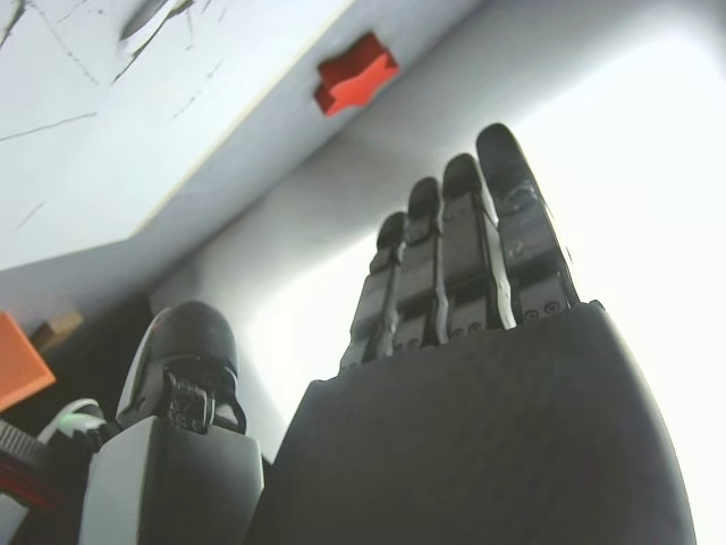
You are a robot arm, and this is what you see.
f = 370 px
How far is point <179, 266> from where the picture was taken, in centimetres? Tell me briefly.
From the lens, point <179, 266> is about 47.3 centimetres away.

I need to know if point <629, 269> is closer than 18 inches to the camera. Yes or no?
Yes.

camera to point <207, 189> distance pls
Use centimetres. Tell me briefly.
Point <207, 189> appears at a camera distance of 29.0 centimetres.

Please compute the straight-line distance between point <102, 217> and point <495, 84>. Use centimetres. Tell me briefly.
The straight-line distance between point <102, 217> and point <495, 84> is 29.1 centimetres.

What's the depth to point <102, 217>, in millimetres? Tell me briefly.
From where the picture was taken, point <102, 217> is about 226 millimetres away.

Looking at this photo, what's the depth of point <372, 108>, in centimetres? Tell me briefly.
The depth of point <372, 108> is 33.4 centimetres.

